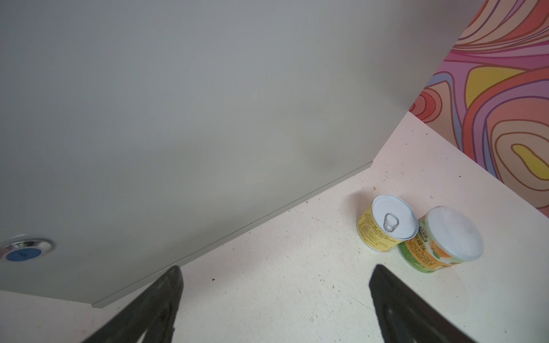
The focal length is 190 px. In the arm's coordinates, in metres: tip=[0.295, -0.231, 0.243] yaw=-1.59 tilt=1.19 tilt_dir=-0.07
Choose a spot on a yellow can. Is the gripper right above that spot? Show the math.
Yellow can: at (386, 225)
Going straight down, the gripper lands at: (256, 323)
Gap right in the image: about 0.196 m
Gap up in the image: about 0.110 m
Image right, in the arm's axes = (cos(yaw), sin(yaw)) = (cos(-1.59), sin(-1.59)) = (-0.019, -1.000)
Image up, in the arm's axes = (-sin(yaw), cos(yaw)) = (1.000, -0.019)
Move = gap right * image right + gap up * image up = 0.196 * (-0.019, -1.000) + 0.110 * (1.000, -0.019) = (0.106, -0.198) m
New position = tip + move = (0.295, -0.231) + (0.106, -0.198) = (0.401, -0.429) m
Distance to move = sqrt(0.106^2 + (-0.198)^2) = 0.225 m
Lined up (within 0.02 m)? 0.225 >= 0.02, so no
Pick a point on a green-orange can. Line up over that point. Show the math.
Green-orange can: at (442, 241)
Going straight down, the gripper lands at: (256, 323)
Gap right in the image: about 0.256 m
Gap up in the image: about 0.080 m
Image right, in the arm's axes = (cos(yaw), sin(yaw)) = (cos(-1.59), sin(-1.59)) = (-0.019, -1.000)
Image up, in the arm's axes = (-sin(yaw), cos(yaw)) = (1.000, -0.019)
Move = gap right * image right + gap up * image up = 0.256 * (-0.019, -1.000) + 0.080 * (1.000, -0.019) = (0.075, -0.258) m
New position = tip + move = (0.295, -0.231) + (0.075, -0.258) = (0.370, -0.489) m
Distance to move = sqrt(0.075^2 + (-0.258)^2) = 0.269 m
Lined up before the move (within 0.02 m)? 0.269 >= 0.02, so no
